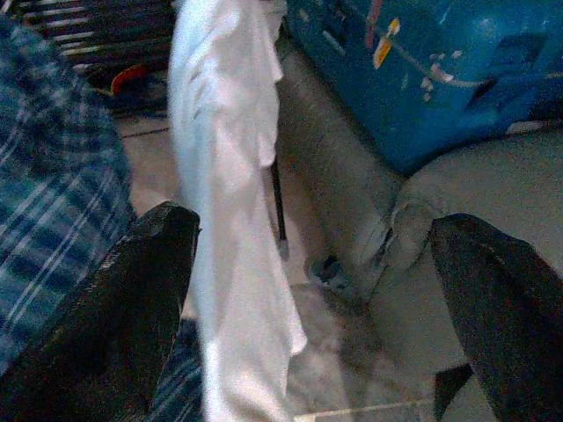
the spot at pixel [297, 211] range from camera = 93cm
camera range to the spot at pixel [518, 401] = 6cm
shallower of the spot at pixel [307, 397] and the spot at pixel [550, 288] = the spot at pixel [550, 288]
the spot at pixel [343, 190] depth (from camera) = 57cm
